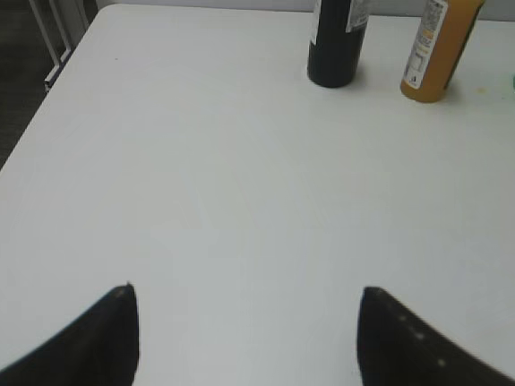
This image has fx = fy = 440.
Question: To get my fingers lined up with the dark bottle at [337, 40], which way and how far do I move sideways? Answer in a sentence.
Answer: I need to move sideways to line up with the dark bottle at [337, 40], and the move is 10.5 centimetres right.

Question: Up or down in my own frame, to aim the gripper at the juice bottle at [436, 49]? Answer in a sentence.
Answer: For pointing at the juice bottle at [436, 49], the required vertical shift in gripper coordinates is up.

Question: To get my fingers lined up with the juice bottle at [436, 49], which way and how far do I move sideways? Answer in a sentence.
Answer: I need to move sideways to line up with the juice bottle at [436, 49], and the move is 20.4 centimetres right.

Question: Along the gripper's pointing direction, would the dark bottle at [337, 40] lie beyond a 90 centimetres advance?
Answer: Nope

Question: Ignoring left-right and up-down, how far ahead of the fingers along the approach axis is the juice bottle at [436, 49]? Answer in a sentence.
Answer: Along the gripper's pointing direction, the juice bottle at [436, 49] lies ahead of the fingertips by 39.2 centimetres.

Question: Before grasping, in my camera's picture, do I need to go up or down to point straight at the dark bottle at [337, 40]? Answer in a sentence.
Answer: In the gripper's camera frame, the direction toward the dark bottle at [337, 40] is up.

